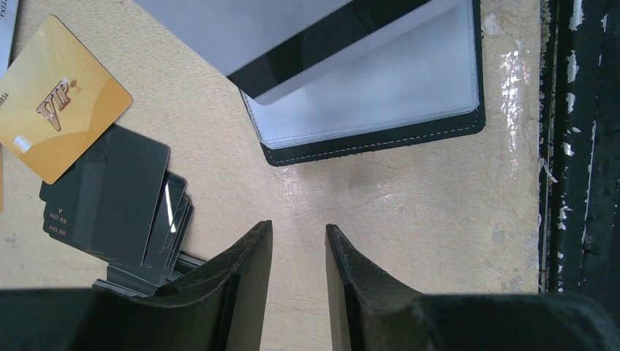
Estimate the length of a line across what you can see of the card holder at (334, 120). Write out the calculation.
Physical size ~ 10.4 cm
Edges: (264, 152), (481, 62)
Size in the image = sqrt((481 - 264)**2 + (152 - 62)**2) = 235 px
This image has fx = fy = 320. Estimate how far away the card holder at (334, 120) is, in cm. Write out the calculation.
Depth = focal length * physical size / size in the image = 320 * 10.4 / 235 = 14.2 cm
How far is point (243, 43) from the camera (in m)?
0.079
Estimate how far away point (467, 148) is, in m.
0.144
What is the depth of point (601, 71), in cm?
11.7
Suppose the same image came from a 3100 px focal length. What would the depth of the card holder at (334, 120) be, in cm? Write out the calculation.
Depth = focal length * physical size / size in the image = 3100 * 10.4 / 235 = 137.2 cm
